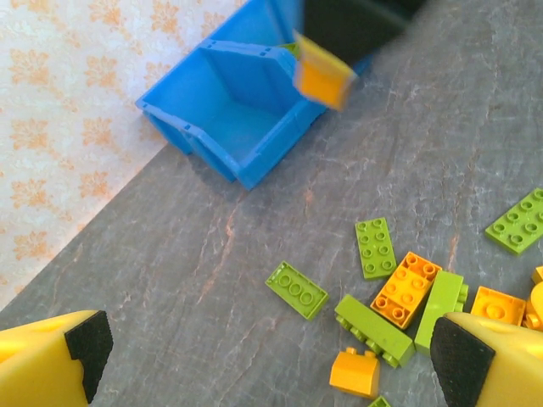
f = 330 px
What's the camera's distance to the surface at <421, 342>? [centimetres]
25.0
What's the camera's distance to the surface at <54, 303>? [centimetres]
50.0
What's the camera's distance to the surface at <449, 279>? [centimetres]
26.7
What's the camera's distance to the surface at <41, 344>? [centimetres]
6.9
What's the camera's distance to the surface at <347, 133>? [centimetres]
45.3
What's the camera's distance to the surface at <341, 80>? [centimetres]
17.6
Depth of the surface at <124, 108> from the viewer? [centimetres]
57.2
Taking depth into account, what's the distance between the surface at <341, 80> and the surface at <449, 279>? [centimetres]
18.9
